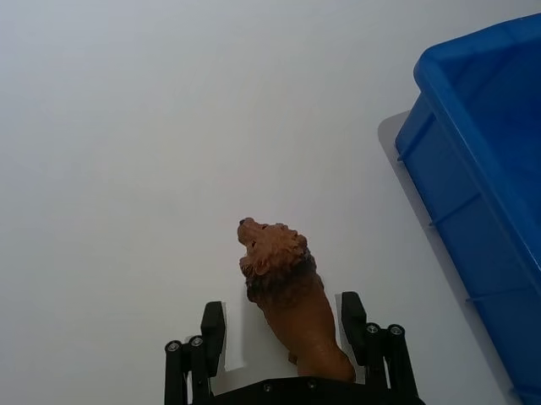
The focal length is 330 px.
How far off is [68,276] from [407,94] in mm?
246

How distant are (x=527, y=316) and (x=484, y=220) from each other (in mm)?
44

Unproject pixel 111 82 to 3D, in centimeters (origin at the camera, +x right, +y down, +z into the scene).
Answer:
(-11.3, -8.1, 23.2)

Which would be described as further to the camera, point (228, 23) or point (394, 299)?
point (228, 23)

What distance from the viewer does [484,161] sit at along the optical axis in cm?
13.5

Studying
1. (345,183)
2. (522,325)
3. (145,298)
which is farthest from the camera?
(345,183)

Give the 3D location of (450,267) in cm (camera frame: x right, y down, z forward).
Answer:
(10.4, 4.1, 19.3)

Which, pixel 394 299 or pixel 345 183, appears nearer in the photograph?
pixel 394 299

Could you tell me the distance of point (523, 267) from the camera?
0.127 metres

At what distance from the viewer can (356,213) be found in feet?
0.666

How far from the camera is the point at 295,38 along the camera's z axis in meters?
0.249

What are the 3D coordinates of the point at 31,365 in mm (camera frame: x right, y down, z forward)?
(-121, 84, 166)

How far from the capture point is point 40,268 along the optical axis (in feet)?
0.603

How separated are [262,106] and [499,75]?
0.459ft

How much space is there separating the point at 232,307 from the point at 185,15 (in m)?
0.219

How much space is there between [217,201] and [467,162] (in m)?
0.131

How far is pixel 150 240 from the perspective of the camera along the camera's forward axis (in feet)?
0.631

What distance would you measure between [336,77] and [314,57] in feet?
0.075

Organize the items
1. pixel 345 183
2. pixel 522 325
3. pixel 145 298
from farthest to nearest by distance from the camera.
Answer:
pixel 345 183, pixel 145 298, pixel 522 325

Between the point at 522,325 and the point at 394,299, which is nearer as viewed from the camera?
the point at 522,325

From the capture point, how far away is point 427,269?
192 millimetres

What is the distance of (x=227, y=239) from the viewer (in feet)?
0.633

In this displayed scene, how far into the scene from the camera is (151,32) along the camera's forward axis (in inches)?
9.81
